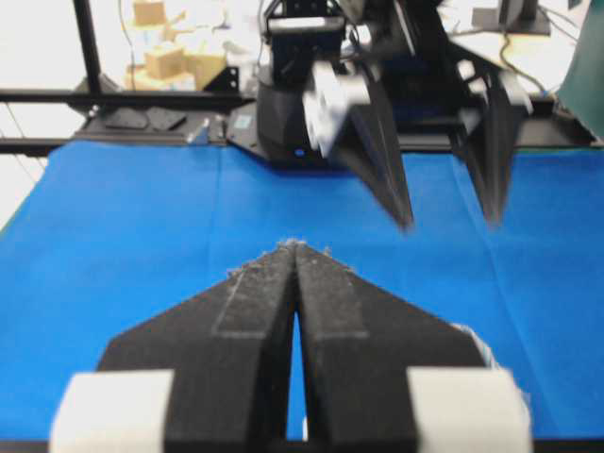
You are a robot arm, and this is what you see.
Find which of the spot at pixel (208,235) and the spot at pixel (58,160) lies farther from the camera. the spot at pixel (58,160)
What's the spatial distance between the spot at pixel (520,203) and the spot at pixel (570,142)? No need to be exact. 9 inches
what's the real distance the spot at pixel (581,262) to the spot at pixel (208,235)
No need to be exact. 15 inches
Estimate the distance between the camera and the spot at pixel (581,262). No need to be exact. 25 inches
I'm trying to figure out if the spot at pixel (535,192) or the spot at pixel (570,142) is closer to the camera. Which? the spot at pixel (535,192)
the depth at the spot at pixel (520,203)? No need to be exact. 28 inches
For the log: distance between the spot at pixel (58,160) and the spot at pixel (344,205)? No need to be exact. 14 inches
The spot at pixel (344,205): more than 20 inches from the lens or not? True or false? true
